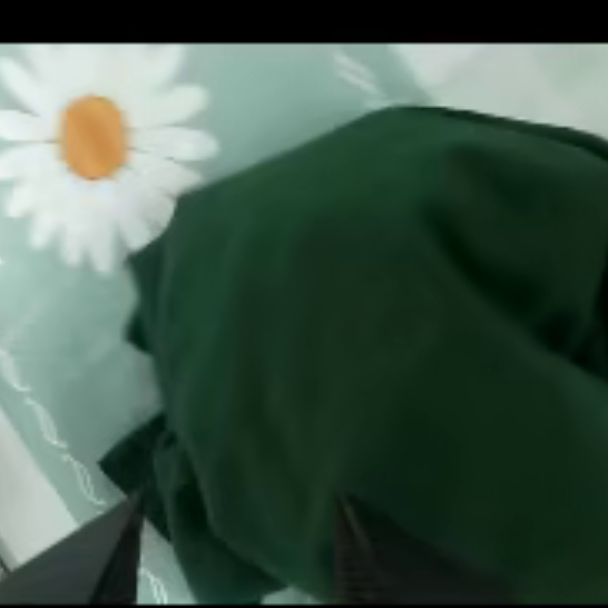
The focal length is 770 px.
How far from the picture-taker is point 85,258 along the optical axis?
37.6 centimetres

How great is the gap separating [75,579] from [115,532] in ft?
0.083

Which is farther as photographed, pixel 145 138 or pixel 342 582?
pixel 145 138

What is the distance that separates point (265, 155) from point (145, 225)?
68 millimetres

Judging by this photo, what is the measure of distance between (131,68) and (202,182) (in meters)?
0.062

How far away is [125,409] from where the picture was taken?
0.382 m

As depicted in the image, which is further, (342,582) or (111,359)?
(111,359)

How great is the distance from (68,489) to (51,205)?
151 mm

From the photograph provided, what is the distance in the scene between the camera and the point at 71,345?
15.17 inches

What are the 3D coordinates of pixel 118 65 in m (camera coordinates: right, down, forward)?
(-0.086, -0.111, 0.359)

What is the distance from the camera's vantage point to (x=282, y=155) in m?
0.337

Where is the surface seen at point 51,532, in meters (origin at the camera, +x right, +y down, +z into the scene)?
(-0.139, 0.127, 0.405)

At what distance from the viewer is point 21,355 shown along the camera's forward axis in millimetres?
394

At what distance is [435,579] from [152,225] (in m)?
0.260

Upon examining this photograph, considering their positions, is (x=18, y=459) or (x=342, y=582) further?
(x=18, y=459)

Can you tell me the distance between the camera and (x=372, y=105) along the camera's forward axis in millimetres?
332

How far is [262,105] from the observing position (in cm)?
34.4

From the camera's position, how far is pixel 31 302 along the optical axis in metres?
0.388

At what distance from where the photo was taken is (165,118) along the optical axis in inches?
14.02

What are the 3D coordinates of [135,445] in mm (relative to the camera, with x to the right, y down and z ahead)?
(-85, 72, 379)

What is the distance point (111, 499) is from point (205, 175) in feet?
0.577
